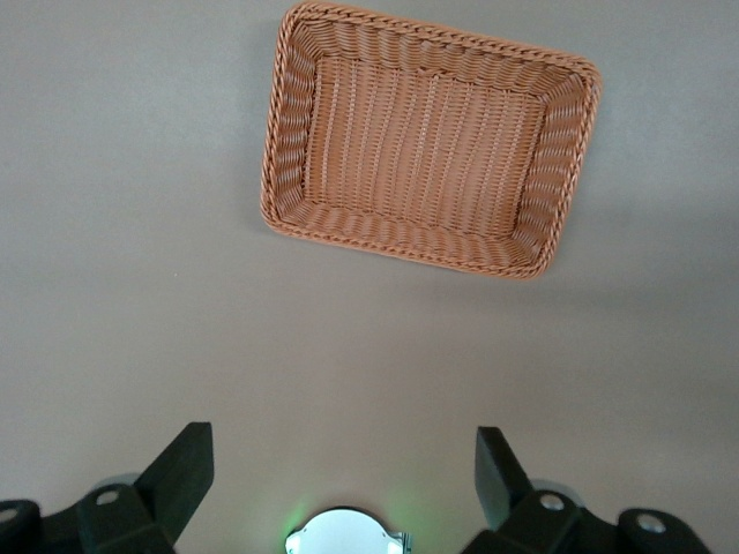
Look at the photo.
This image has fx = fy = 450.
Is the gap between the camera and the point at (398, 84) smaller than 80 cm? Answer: yes
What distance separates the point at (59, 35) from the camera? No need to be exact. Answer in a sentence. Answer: The point at (59, 35) appears at a camera distance of 52 cm.
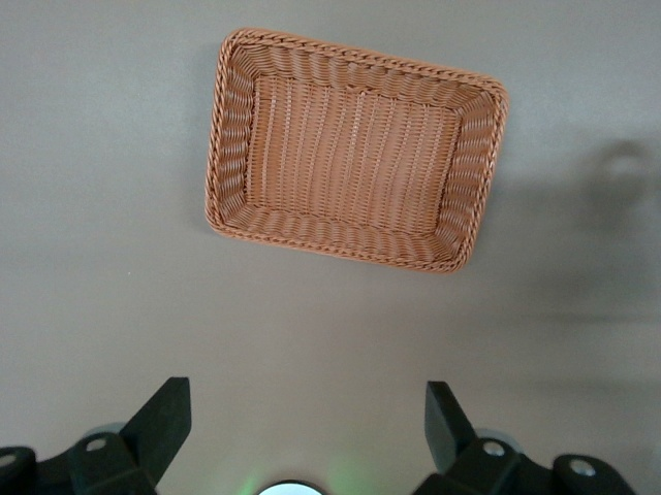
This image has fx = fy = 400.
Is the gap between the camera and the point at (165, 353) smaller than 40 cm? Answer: no
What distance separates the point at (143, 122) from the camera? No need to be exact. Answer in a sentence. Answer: The point at (143, 122) appears at a camera distance of 53 cm.
